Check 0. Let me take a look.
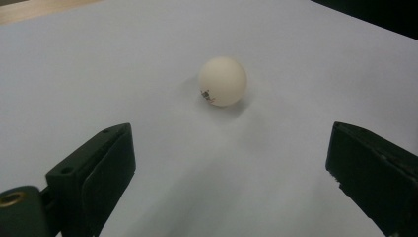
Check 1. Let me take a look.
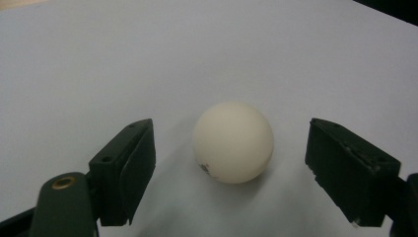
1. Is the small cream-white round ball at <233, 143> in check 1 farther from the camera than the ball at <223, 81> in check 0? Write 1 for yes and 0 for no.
0
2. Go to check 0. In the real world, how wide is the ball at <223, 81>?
0.038 metres.
